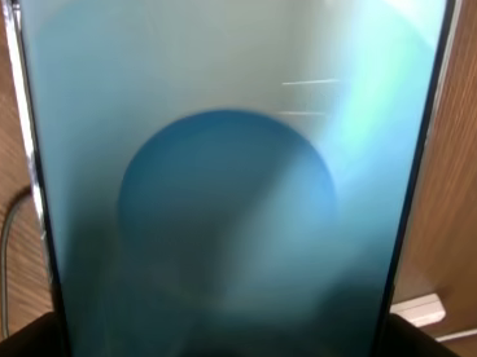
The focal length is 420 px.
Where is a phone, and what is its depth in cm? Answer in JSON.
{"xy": [228, 74], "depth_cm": 6.8}
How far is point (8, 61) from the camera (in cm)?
15.5
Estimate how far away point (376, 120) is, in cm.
7.0
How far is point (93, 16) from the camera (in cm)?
6.4
